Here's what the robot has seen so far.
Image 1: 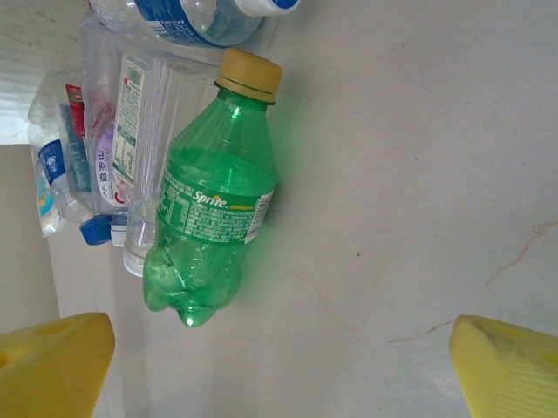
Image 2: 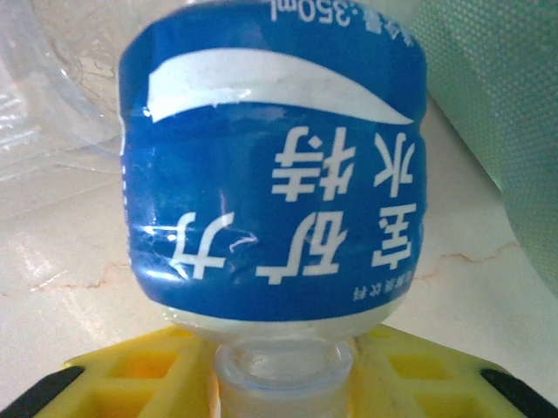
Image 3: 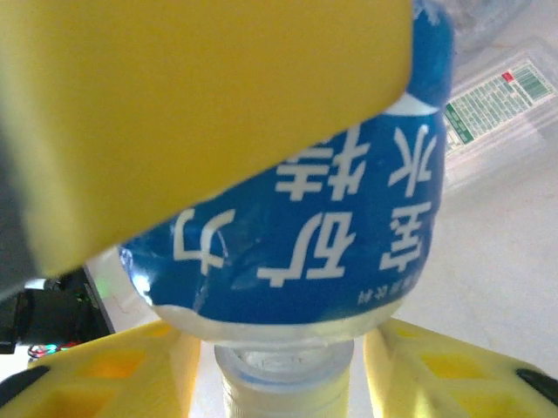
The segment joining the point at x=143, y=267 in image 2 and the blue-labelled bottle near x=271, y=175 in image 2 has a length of 30 mm.
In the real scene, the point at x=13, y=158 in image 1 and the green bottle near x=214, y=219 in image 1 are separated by 669 mm, point to point.
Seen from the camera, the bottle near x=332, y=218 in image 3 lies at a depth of 59 mm.
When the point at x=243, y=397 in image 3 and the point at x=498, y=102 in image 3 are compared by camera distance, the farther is the point at x=498, y=102 in image 3.
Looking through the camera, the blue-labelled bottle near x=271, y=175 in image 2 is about 51 mm away.
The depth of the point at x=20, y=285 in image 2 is 114 mm.
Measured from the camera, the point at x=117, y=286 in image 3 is 397 mm away.
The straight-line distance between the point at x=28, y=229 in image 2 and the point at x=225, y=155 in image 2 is 99 mm.
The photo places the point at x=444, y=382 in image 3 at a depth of 60 mm.
